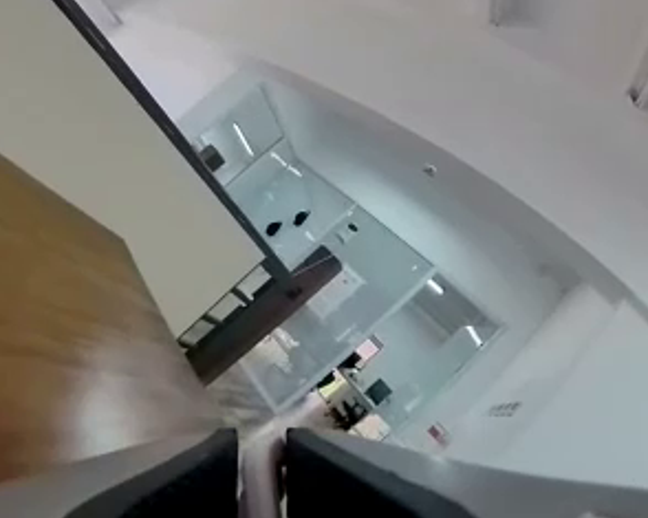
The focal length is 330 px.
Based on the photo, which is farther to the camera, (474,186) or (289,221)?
(289,221)

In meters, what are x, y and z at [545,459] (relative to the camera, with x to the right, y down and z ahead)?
(0.948, 0.810, 1.160)

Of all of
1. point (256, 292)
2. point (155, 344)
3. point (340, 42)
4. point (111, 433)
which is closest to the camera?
point (111, 433)

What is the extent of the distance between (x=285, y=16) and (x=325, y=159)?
71.99 inches

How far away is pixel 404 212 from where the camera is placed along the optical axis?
388.8 centimetres

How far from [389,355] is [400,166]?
96.17 inches

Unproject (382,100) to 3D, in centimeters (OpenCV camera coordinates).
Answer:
(40.9, -105.7, 213.5)

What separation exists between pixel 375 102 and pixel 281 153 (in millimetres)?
2558

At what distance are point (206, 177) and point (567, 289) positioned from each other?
383.3 cm

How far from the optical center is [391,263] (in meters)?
3.74

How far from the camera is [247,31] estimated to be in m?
2.99

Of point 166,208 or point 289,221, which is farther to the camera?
point 289,221

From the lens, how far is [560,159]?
1.66 meters

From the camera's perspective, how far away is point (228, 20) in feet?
10.56

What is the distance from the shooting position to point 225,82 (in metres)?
3.19

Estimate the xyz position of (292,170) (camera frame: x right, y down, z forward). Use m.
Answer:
(-0.432, -1.246, 4.595)

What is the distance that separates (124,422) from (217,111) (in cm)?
363.0

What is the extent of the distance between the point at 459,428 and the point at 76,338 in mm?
2603

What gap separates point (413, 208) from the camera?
3860 mm

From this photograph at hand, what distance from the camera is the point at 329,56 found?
247.7 centimetres

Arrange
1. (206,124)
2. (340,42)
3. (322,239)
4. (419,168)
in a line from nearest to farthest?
(340,42) < (206,124) < (419,168) < (322,239)

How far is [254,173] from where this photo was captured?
4.36 meters

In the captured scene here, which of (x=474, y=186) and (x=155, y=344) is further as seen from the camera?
(x=474, y=186)
